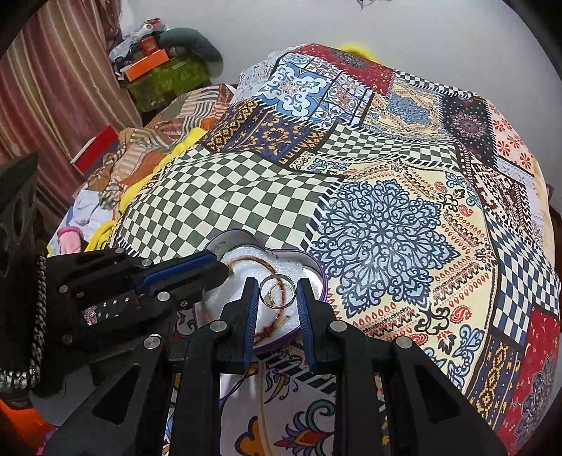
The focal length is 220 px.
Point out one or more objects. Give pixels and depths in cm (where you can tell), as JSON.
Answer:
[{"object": "heart-shaped tin", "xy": [318, 272], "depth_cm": 15.3}, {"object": "quilt", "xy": [386, 225], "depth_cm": 17.0}, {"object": "metal bangle", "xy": [277, 290]}, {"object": "white foam", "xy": [242, 267], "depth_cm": 16.8}]

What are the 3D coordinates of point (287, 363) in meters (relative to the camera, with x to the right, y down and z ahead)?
(0.010, 0.093, 0.133)

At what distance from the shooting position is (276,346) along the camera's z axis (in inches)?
5.21

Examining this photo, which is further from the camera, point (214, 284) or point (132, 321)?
point (214, 284)

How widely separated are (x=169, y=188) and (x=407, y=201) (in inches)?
10.68

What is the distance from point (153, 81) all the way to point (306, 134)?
130.4 cm

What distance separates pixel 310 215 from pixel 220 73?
1.647 metres

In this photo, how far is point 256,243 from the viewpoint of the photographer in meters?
0.175

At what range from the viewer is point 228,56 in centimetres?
111.4

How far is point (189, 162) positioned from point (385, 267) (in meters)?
0.280

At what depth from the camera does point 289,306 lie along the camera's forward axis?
0.140 m

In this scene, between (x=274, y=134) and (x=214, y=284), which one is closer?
(x=214, y=284)

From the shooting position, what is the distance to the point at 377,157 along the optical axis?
9.81 inches

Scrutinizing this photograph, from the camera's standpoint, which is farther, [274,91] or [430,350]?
[274,91]

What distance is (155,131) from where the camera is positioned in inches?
28.25

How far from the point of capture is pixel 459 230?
0.141 metres

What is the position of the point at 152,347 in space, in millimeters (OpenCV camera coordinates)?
(-43, 41, 61)

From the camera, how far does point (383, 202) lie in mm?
185
